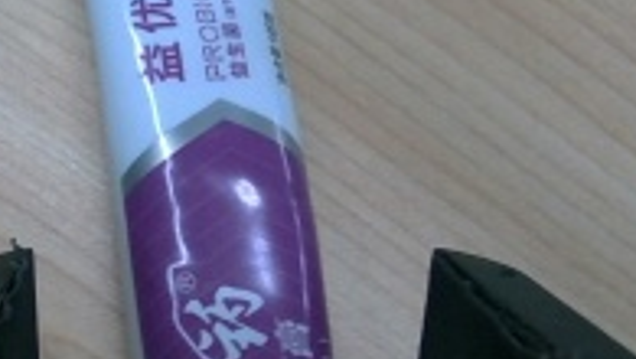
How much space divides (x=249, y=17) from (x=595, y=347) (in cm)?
8.8

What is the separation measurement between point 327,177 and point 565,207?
51mm

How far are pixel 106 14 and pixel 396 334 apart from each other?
84 mm

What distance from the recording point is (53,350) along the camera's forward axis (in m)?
0.13

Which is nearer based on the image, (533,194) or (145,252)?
(145,252)

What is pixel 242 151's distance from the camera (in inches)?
4.97

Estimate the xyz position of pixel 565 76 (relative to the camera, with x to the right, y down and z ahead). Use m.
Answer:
(0.053, -0.022, 0.173)

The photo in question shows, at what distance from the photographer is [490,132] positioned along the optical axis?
16.4cm

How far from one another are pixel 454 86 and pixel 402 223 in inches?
1.34

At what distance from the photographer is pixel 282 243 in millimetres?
123

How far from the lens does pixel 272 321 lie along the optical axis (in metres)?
0.12

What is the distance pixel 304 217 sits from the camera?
12.8cm

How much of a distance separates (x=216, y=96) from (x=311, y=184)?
31 mm

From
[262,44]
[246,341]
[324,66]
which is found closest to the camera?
[246,341]

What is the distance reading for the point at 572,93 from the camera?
0.17 meters

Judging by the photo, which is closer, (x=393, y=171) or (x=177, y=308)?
(x=177, y=308)

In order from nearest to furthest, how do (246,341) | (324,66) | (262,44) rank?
(246,341) < (262,44) < (324,66)

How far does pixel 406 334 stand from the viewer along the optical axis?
14.5 centimetres

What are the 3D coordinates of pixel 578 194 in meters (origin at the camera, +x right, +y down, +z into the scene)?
(0.054, 0.004, 0.165)

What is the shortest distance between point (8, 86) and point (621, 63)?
0.14 meters

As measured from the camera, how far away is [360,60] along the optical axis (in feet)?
0.53

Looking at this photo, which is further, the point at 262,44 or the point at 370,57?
the point at 370,57

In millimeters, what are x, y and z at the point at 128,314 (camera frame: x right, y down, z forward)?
(-33, 24, 120)
